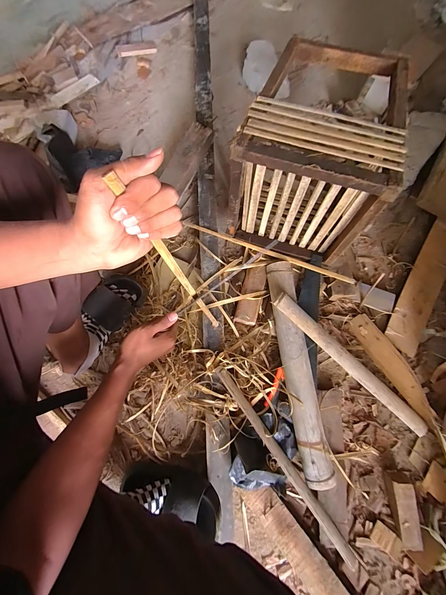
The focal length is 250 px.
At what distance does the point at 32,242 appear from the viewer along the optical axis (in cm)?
23.8

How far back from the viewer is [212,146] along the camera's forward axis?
75.6cm

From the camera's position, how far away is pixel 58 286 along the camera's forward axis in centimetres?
41.6

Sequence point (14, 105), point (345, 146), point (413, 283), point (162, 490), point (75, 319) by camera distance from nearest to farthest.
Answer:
1. point (345, 146)
2. point (75, 319)
3. point (162, 490)
4. point (413, 283)
5. point (14, 105)

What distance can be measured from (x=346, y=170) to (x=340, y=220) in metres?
0.147

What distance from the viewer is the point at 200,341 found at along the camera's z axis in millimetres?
647

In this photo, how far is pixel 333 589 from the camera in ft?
1.706

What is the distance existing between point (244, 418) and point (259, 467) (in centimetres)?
10.3

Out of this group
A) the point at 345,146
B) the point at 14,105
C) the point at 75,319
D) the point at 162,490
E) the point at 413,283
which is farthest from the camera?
the point at 14,105

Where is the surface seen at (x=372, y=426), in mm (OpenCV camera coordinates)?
(372, 321, 638)

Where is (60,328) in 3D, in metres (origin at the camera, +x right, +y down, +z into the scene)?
(-0.319, 0.059, 0.491)

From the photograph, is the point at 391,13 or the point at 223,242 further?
the point at 391,13

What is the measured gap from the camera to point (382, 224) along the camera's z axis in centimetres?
77.4

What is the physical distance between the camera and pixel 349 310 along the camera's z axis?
699 millimetres

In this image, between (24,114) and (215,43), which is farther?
(215,43)

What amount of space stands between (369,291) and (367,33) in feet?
3.622

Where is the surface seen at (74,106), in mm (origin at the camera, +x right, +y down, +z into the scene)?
(-532, -685, 875)

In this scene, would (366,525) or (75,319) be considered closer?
(75,319)

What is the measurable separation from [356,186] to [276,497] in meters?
0.656

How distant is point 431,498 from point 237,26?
166.0 cm

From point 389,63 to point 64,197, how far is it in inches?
27.98

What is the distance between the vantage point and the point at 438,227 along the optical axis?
0.748 metres

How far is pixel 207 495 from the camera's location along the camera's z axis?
535mm
